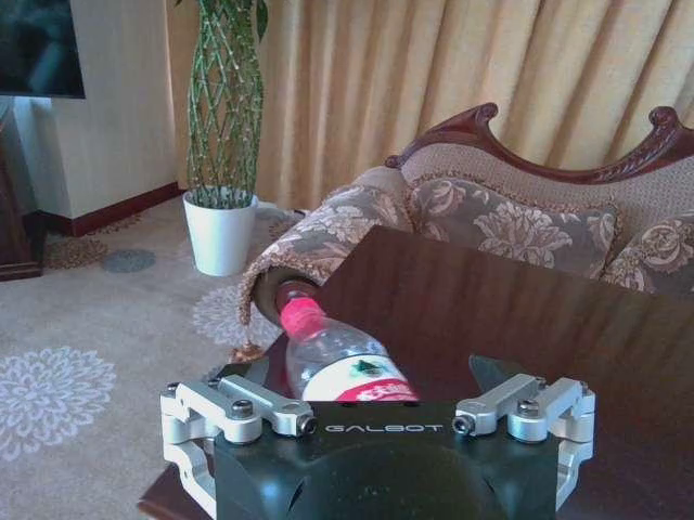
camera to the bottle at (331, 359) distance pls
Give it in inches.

10.8 inches

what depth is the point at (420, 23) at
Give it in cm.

199.0 centimetres

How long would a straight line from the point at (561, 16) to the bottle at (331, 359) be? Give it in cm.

214.7 centimetres

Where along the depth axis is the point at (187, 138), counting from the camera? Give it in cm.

260.4 centimetres

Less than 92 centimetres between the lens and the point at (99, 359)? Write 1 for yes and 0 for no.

0

